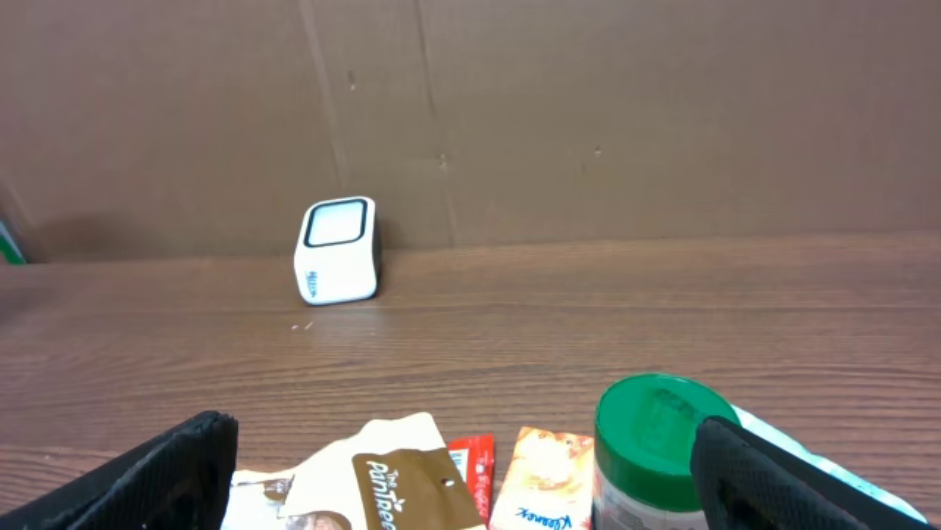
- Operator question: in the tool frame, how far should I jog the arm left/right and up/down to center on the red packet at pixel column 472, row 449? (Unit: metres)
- Right: 0.003 m; down: 0.175 m.
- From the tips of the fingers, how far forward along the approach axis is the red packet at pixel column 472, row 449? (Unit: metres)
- 0.167 m.
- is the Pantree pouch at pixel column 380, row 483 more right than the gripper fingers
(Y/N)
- N.
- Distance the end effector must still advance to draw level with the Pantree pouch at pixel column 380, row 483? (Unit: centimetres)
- 13.2 cm.
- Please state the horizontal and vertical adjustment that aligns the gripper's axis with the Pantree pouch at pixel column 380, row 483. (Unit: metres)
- Left: 0.052 m; down: 0.167 m.
